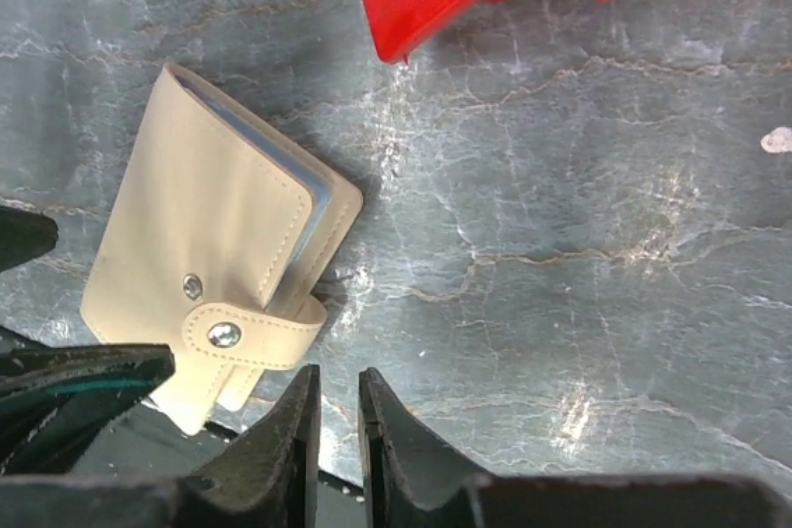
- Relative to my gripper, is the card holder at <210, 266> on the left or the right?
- Left
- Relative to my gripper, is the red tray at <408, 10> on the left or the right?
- Right
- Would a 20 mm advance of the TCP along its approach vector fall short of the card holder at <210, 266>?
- Yes
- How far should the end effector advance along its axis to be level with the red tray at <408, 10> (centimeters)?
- 3.6 cm
